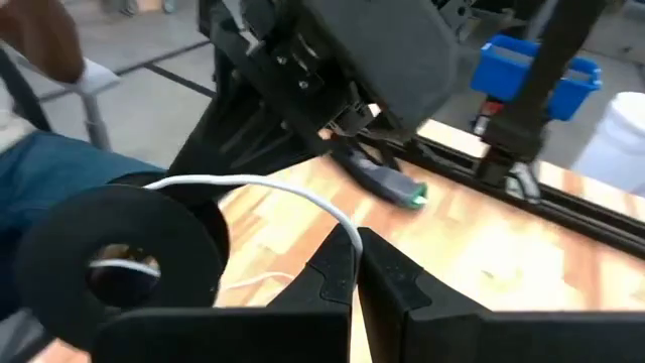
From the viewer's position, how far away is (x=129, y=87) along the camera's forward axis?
6.982ft

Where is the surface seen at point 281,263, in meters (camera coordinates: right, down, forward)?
(-0.057, 0.108, 0.440)

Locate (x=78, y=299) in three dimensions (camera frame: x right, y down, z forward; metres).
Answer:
(-0.086, 0.041, 0.113)

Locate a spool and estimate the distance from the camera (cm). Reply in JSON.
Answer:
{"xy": [52, 252], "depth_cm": 10.8}

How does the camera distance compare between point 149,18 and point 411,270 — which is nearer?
point 411,270

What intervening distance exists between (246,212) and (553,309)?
448 mm

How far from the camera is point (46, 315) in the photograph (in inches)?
4.42

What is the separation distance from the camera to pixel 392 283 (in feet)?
0.222

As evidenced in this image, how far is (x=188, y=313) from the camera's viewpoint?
0.035 metres

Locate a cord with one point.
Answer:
(305, 195)

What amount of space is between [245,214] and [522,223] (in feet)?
1.487

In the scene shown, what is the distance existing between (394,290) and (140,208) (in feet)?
0.301

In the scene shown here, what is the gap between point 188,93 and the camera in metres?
2.142

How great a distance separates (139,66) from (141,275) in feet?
8.858

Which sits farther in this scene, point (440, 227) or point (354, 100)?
point (440, 227)

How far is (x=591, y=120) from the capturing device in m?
2.398

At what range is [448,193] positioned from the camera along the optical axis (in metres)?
0.577

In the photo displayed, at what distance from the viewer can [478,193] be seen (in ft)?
1.919

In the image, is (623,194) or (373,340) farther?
(623,194)
